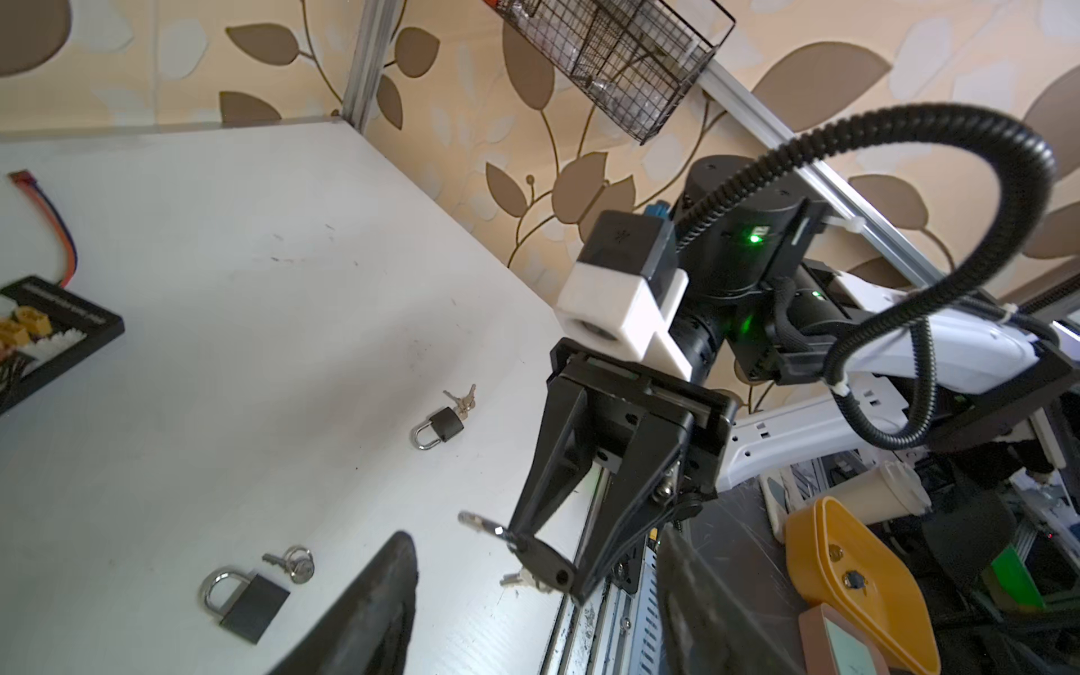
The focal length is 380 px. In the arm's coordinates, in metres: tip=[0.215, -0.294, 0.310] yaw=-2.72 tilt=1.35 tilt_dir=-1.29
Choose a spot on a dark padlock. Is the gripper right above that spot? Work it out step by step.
Dark padlock: at (249, 615)
Spot straight below the gripper: below the picture
Offset right in the picture ~ -0.064 m
Offset up in the picture ~ 0.043 m
Picture right, in the arm's axes = (cos(yaw), sin(yaw)) = (cos(-2.72), sin(-2.72)) = (-0.912, -0.409)
Picture up, in the arm's axes = (-sin(yaw), cos(yaw)) = (0.409, -0.912)
Move = offset right * picture right + offset up * picture up = -0.064 * (-0.912, -0.409) + 0.043 * (0.409, -0.912) = (0.076, -0.013) m
New position = tip + move = (0.215, -0.294) + (0.076, -0.013) = (0.291, -0.307) m
Length of the move = sqrt(0.076**2 + (-0.013)**2) = 0.077 m
Lined up (within 0.02 m)? 0.077 >= 0.02, so no
